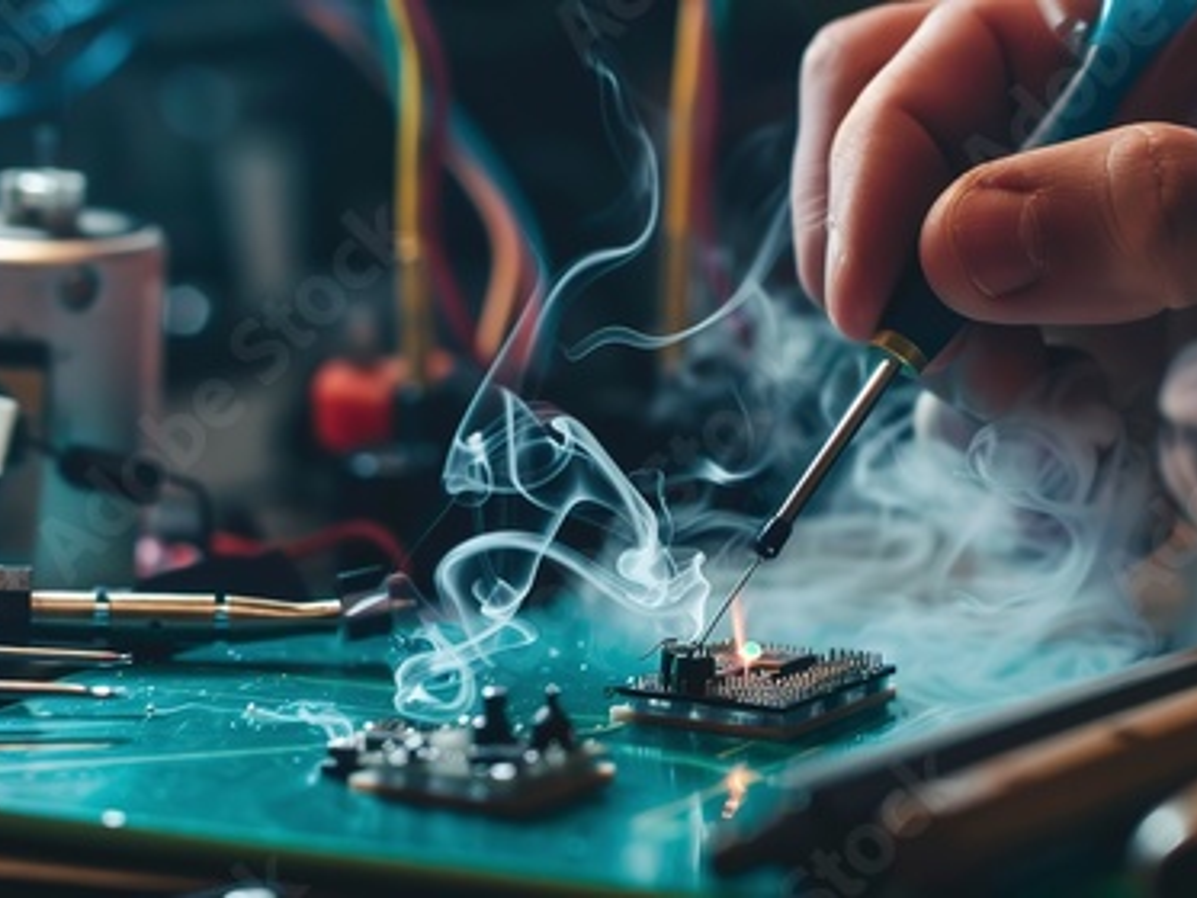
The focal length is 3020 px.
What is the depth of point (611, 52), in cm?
75.7
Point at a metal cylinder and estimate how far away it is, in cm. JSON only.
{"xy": [43, 354], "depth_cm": 61.1}
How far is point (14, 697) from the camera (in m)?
0.495
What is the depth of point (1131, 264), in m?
0.535
